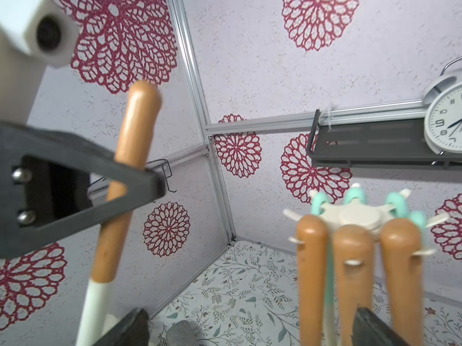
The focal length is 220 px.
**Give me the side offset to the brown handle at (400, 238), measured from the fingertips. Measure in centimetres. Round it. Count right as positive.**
8

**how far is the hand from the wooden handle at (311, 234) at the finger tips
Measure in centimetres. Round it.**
7

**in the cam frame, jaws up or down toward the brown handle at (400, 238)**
up

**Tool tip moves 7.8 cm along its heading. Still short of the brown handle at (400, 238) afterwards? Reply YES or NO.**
NO

